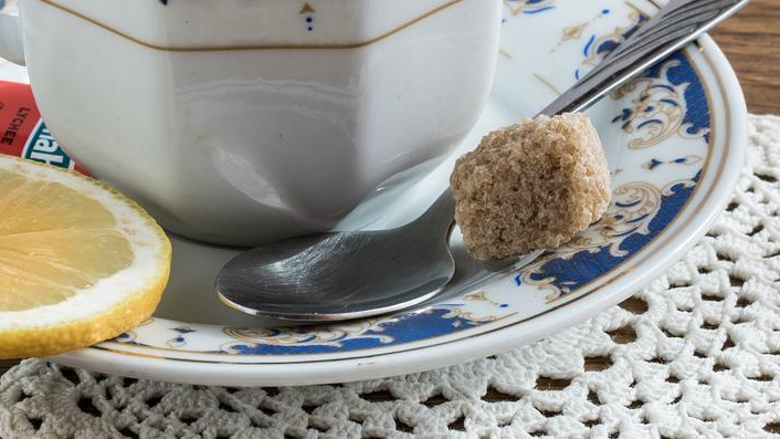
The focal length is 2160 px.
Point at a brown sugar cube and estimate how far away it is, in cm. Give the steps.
Location: (530, 186)
Opposite edges: (461, 228), (602, 144)
Apparent span = √((602 - 461)² + (228 - 144)²) = 164 px
Physical span ≈ 2.5 cm
Distance from the camera = focal length · physical span / apparent span = 2160 · 2.5 / 164 = 32.9 cm
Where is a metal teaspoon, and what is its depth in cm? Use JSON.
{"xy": [423, 241], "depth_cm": 33.6}
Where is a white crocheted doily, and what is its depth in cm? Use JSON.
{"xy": [623, 362], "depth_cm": 33.3}
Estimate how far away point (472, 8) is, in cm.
33.4
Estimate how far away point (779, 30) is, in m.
0.43
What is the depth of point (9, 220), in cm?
31.4
